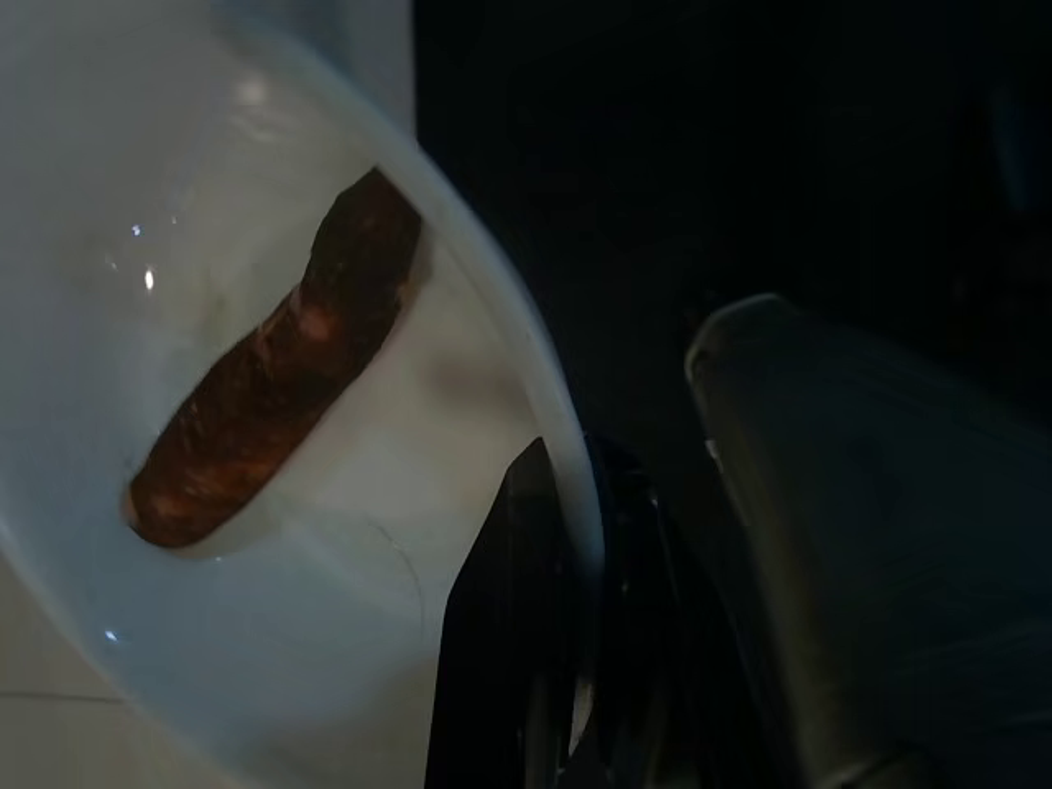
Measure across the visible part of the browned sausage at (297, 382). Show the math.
Real span ~ 2.1 cm
Edge pixels: (242, 340), (330, 407)
Span in pixels = sqrt((330 - 242)**2 + (407 - 340)**2) = 111 px
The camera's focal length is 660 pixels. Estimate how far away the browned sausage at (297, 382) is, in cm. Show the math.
Depth = focal length * real span / span in pixels = 660 * 2.1 / 111 = 12.5 cm
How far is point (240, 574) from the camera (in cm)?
15.4
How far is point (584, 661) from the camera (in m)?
0.07
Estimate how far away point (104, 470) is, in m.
0.15
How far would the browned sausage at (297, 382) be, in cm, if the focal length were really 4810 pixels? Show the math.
Depth = focal length * real span / span in pixels = 4810 * 2.1 / 111 = 91.0 cm
